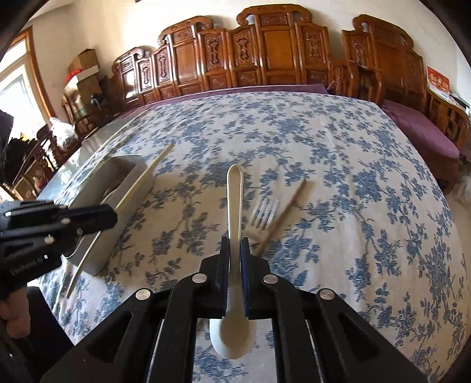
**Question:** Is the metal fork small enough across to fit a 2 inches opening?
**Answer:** Yes.

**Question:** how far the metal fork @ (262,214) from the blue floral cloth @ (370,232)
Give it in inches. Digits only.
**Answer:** 5.4

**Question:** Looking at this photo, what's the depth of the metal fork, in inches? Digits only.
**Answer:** 8.5

